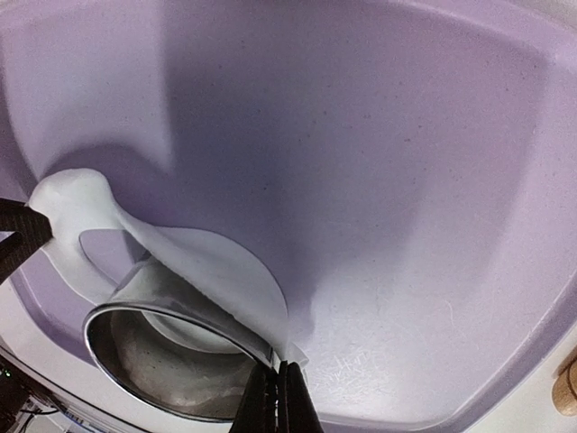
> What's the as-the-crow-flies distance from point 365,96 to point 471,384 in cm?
Approximately 14.6 centimeters.
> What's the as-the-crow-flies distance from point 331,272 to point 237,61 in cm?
Approximately 7.2 centimeters.
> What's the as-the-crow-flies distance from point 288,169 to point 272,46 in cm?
Approximately 3.5 centimeters.
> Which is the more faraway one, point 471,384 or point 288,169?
Point 471,384.
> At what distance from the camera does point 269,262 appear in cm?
Approximately 10.7 centimeters.
